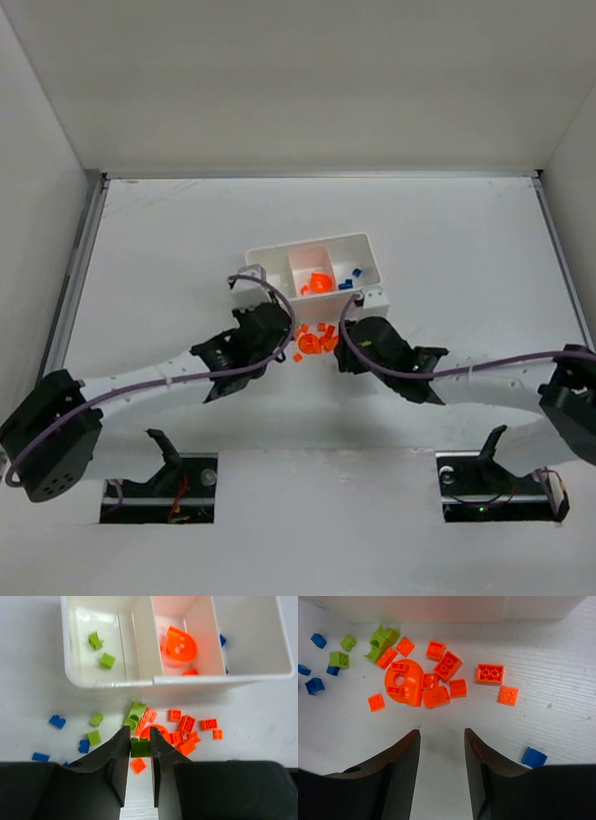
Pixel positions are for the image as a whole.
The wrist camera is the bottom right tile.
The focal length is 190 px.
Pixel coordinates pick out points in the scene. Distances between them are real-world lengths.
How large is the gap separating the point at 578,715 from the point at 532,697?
0.041 meters

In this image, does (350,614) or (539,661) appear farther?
(350,614)

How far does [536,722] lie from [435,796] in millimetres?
123

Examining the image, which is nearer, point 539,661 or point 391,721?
point 539,661

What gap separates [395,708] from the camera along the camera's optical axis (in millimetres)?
207

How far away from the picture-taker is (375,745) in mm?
212

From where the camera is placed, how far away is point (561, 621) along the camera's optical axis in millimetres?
169

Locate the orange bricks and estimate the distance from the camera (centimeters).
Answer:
(447, 664), 18.0 centimeters

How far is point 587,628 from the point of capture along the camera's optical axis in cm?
16.3

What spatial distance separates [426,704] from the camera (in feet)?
0.605

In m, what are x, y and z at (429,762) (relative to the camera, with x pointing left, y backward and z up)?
(0.018, -0.196, -0.056)

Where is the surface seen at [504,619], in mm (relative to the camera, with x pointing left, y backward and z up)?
(-55, -181, 85)

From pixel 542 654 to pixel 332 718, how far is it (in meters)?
0.240

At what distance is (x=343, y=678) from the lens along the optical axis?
0.741 feet

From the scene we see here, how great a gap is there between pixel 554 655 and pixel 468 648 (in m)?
0.079

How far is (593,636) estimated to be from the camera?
16.2 cm

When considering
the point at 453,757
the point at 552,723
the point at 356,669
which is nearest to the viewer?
the point at 552,723

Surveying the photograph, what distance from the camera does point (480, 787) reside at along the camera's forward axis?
0.231ft
